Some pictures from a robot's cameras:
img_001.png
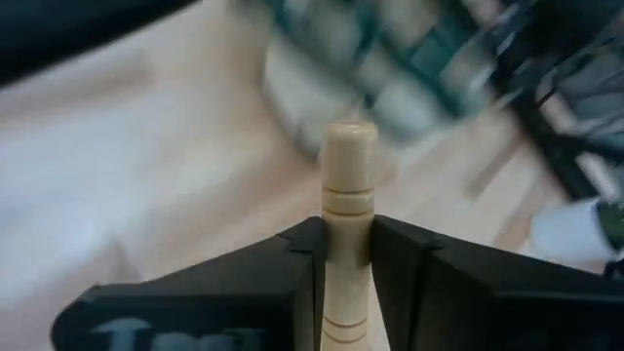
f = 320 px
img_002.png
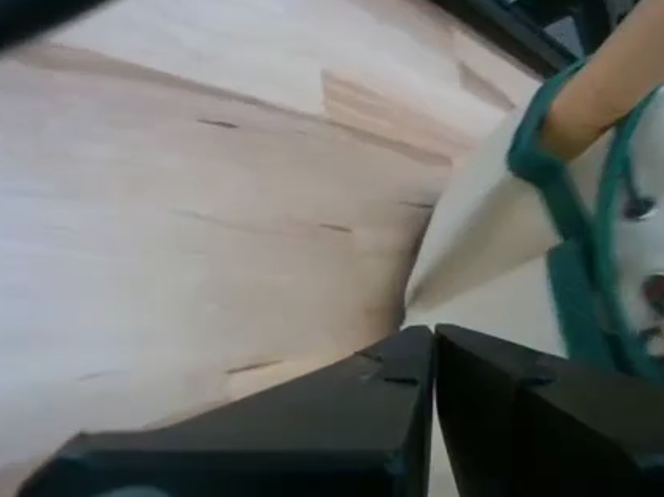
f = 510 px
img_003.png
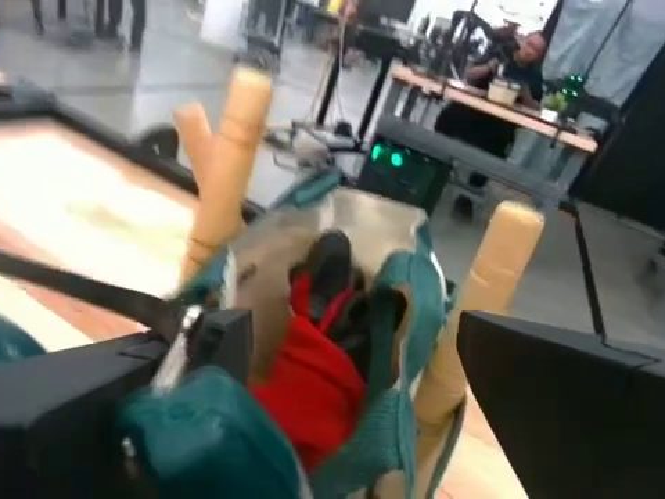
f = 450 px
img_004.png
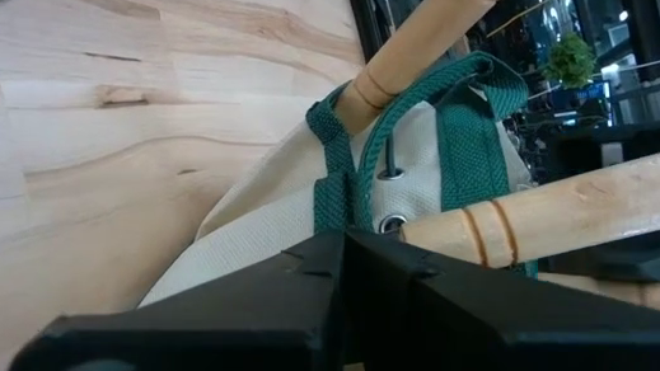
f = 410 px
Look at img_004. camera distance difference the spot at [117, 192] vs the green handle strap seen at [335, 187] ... 0.033 metres.
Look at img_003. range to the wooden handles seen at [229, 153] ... 0.188 metres.
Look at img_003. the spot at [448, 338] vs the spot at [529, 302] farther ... The spot at [529, 302].
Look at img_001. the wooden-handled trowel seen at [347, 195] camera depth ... 0.094 metres.
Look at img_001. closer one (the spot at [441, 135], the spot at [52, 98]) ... The spot at [52, 98].
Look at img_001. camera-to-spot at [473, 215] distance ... 0.387 metres.
